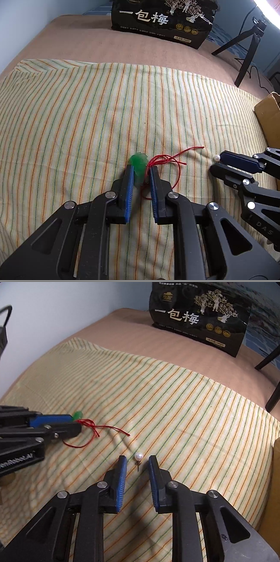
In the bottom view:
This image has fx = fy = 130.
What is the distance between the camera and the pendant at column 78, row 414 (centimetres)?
I'd estimate 15.5 centimetres.
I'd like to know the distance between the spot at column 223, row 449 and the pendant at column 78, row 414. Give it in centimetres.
~17.7 centimetres
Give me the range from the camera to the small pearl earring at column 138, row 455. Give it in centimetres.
About 12.6 centimetres from the camera.
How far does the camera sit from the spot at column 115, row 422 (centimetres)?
Estimated at 14.7 centimetres.
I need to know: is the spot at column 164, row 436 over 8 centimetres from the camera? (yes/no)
Yes
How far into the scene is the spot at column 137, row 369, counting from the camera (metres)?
About 0.189 metres.
